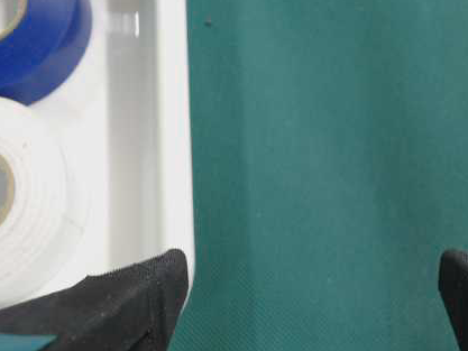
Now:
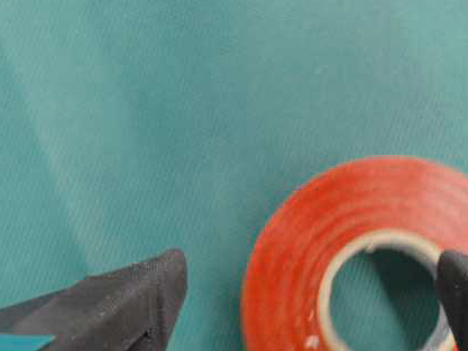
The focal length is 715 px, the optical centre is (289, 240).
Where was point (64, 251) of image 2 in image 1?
out of view
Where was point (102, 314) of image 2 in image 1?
on the gripper
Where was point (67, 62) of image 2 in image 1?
out of view
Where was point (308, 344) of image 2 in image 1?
out of view
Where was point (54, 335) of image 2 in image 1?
on the gripper
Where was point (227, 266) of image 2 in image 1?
out of view
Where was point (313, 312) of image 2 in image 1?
out of view
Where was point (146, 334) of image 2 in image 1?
on the gripper
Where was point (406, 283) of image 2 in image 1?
out of view
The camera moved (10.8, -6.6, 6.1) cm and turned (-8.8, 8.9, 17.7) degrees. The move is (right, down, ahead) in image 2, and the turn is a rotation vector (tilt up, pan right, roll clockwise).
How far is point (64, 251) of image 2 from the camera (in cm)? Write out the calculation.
Same point in image 1: out of view, so can't triangulate
Depth by eye ~ 19.6 cm
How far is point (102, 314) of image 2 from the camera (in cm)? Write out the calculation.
Same point in image 1: it moves with the camera, so can't triangulate
Depth by eye ~ 12.2 cm
